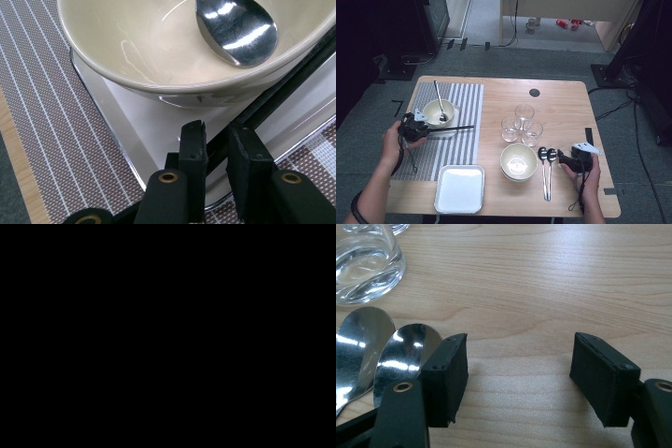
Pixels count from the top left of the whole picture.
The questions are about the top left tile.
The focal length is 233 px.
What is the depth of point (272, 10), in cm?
13.0
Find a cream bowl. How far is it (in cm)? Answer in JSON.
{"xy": [144, 54], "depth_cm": 14.1}
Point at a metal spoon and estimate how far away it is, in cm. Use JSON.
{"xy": [239, 29], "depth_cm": 12.3}
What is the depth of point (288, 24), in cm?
12.3
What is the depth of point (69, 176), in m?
0.15
